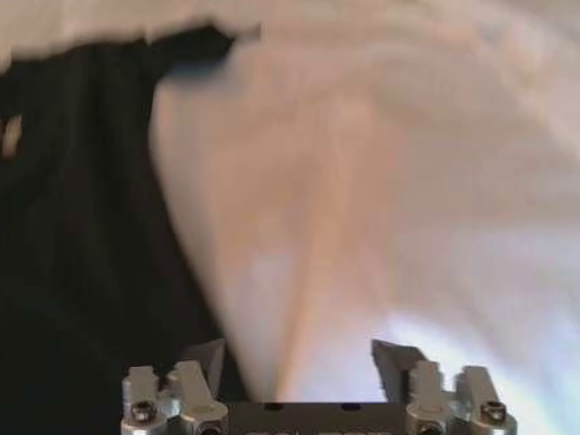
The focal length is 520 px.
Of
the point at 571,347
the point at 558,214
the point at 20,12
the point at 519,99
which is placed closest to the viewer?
the point at 571,347

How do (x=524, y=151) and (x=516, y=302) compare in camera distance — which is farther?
(x=524, y=151)

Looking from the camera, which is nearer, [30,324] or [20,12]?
[30,324]

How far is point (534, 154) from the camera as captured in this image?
12.79 inches

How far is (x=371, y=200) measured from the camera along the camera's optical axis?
0.33 metres

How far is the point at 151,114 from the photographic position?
1.551 feet

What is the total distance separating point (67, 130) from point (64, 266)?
14.9 centimetres

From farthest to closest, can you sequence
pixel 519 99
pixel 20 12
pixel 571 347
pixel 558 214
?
pixel 20 12 > pixel 519 99 > pixel 558 214 > pixel 571 347

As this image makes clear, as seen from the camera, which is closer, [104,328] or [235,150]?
[104,328]

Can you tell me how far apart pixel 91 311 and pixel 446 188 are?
0.751 ft

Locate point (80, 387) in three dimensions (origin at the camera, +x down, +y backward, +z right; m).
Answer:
(0.091, -0.273, -0.112)

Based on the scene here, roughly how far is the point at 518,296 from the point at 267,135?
0.23m

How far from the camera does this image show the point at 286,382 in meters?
0.26

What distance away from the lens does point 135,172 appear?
1.344 feet

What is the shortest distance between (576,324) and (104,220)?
0.30 meters

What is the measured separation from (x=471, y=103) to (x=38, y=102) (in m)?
0.39

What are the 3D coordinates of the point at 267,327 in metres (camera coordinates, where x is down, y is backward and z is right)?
(0.061, -0.289, -0.012)

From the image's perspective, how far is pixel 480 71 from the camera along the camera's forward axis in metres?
0.39

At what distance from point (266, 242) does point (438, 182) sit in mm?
114

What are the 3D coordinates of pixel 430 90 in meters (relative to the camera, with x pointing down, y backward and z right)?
(-0.094, -0.390, 0.103)

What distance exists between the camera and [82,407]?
0.868 feet

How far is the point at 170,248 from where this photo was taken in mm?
346

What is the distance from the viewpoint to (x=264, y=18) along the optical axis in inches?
23.54
